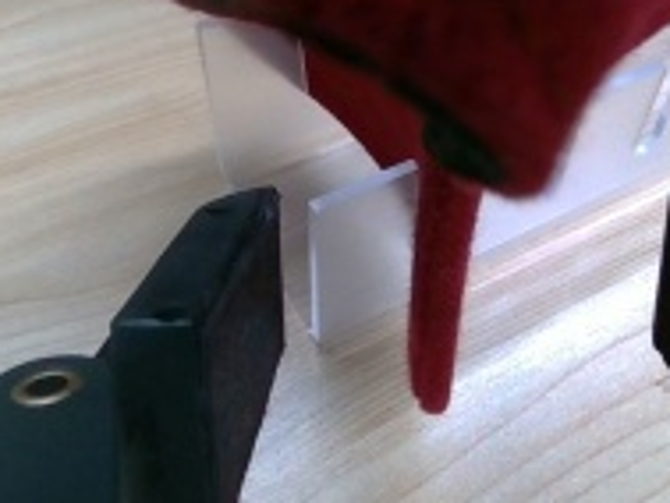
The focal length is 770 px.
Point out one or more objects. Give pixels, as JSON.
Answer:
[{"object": "hanging strip", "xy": [437, 295]}]

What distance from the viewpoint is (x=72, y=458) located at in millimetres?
61

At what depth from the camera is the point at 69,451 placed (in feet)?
0.204

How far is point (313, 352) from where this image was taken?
25.0 cm

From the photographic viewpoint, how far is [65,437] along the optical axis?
0.209 feet

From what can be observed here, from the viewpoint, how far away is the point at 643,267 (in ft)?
0.886
